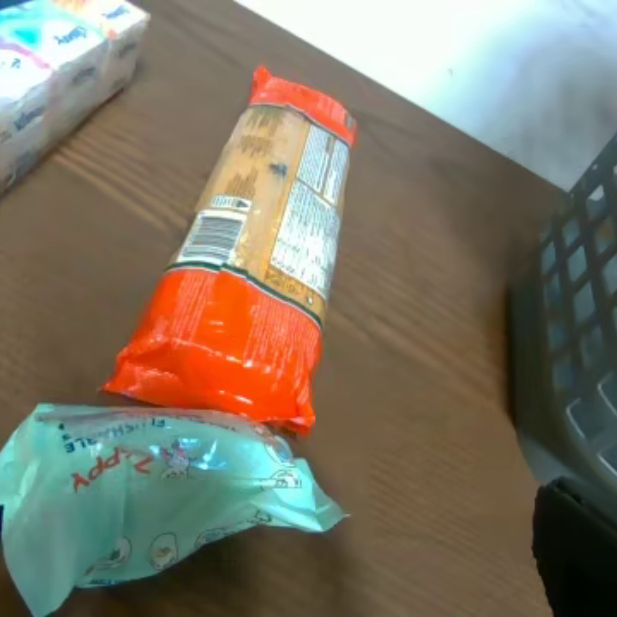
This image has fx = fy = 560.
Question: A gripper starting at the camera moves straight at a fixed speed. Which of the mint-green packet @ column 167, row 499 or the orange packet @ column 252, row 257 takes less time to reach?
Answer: the mint-green packet

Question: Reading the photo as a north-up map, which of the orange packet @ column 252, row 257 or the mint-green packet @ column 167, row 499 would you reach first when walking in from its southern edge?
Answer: the mint-green packet

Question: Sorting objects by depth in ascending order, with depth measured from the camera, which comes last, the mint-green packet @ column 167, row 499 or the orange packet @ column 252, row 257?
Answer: the orange packet

